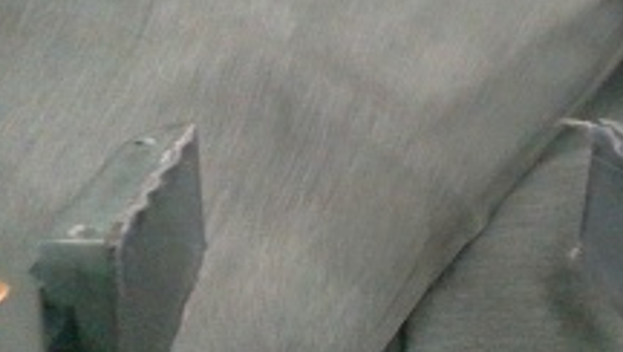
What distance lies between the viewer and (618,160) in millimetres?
93

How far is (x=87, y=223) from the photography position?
74 millimetres

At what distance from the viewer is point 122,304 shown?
0.072 metres

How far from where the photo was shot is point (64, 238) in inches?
2.77

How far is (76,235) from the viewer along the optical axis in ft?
0.234

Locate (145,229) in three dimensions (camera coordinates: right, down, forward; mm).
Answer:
(-20, 6, 78)

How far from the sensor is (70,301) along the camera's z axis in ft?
0.229

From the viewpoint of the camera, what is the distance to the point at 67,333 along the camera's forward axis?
0.069 metres

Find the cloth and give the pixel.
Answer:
(307, 41)

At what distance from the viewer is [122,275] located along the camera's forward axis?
0.071 meters
